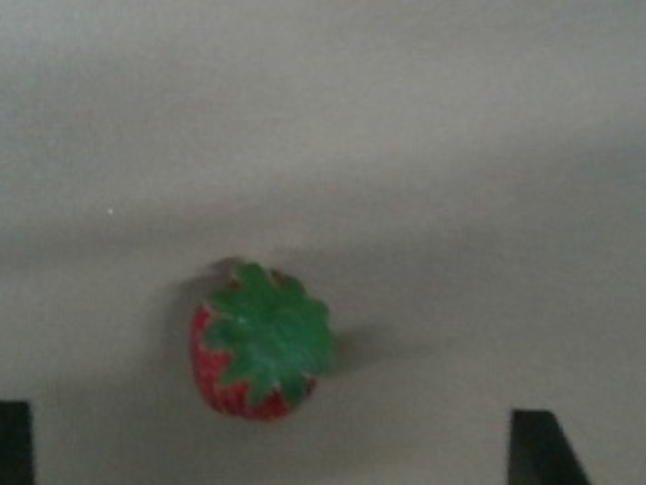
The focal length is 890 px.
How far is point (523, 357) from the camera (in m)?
0.208
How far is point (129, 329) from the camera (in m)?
0.201
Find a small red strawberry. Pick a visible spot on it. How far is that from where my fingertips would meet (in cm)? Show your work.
Where the fingertips would meet: at (270, 466), depth ≈ 16.4 cm
Small red strawberry: at (260, 336), depth ≈ 18.4 cm
Ahead = object depth - fingertip depth = 18.4 - 16.4 = 2.0 cm
Right of the fingertips ≈ -0.3 cm
Down from the fingertips ≈ -1.9 cm
Total distance = √(ahead² + right² + down²) = √(2.0² + (-0.3)² + (-1.9)²) = 2.8 cm
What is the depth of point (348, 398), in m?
0.208
